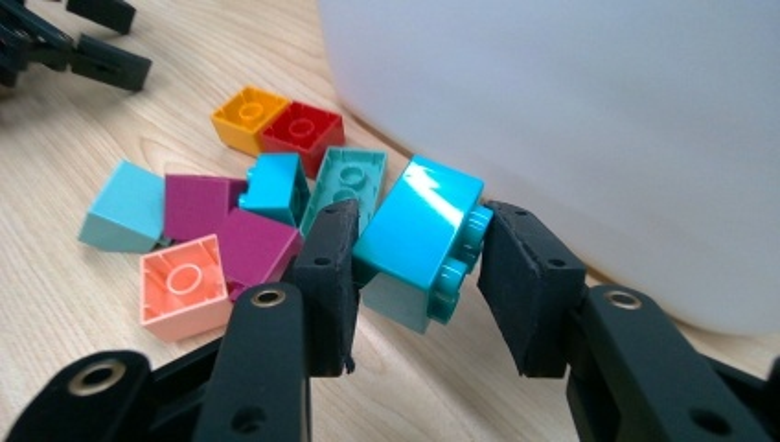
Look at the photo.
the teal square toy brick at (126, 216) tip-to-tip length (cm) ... 4.0
